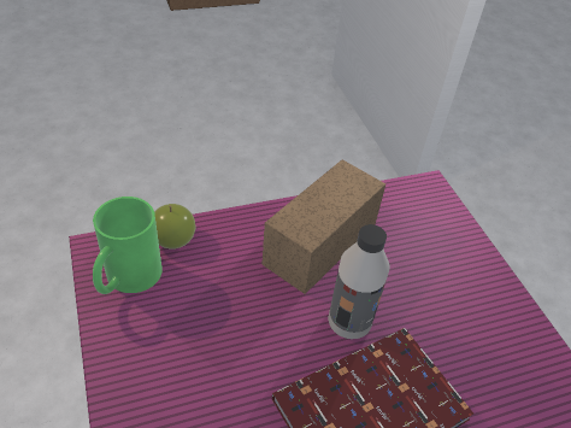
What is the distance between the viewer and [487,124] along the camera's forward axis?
2103mm

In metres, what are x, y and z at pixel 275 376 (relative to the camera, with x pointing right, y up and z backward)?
(-0.012, -0.189, -0.675)

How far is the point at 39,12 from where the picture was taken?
7.950ft

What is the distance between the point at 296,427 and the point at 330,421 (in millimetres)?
37

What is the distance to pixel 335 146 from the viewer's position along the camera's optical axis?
195.5cm

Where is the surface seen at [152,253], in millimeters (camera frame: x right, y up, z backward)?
(-163, -49, -717)

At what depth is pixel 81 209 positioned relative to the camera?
167.5cm

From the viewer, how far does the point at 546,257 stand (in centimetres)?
167.0

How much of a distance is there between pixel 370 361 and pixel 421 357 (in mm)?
62

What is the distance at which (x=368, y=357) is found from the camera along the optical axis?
2.240ft

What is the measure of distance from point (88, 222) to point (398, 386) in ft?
3.961

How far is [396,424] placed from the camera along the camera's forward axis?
0.627 metres

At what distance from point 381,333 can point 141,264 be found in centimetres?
30.8

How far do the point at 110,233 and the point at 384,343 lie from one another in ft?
1.207

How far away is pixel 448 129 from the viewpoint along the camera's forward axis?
2.066 meters

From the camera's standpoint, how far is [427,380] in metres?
0.667

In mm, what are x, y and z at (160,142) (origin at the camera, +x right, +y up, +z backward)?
(-404, 230, -1904)

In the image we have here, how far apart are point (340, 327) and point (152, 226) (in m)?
0.257
